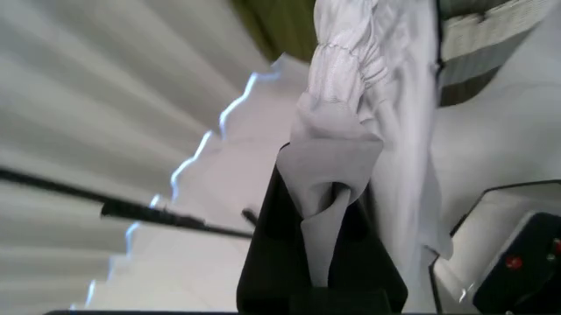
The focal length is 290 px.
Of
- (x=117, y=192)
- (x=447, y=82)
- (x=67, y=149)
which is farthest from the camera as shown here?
(x=117, y=192)

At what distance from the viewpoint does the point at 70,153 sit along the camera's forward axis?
3.465 feet

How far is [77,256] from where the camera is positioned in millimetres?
1300

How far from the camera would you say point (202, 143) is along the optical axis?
1498 mm

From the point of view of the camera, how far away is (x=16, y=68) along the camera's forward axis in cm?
83.3

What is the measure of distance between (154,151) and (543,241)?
1385 millimetres

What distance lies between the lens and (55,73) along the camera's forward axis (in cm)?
90.2

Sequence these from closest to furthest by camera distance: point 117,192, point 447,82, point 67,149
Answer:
point 447,82
point 67,149
point 117,192

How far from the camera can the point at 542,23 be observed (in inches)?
40.03

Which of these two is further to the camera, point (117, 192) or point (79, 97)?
point (117, 192)

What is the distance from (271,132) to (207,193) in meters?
0.433

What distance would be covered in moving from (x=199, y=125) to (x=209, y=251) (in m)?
0.606

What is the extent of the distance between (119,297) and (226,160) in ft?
2.804

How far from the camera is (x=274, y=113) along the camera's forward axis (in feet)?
4.573

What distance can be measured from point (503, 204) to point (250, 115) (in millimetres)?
1083

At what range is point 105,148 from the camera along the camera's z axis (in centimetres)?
115.9

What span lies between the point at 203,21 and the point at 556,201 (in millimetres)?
1241

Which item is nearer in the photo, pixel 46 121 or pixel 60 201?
pixel 46 121

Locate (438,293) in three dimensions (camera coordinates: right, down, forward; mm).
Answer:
(391, 329, 691)

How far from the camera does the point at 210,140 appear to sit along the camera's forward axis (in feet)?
4.903

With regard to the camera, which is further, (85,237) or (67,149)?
(85,237)

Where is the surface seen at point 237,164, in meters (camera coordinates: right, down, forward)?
(-0.196, 0.023, 1.380)

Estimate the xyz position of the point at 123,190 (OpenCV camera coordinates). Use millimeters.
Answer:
(-702, 140, 1281)
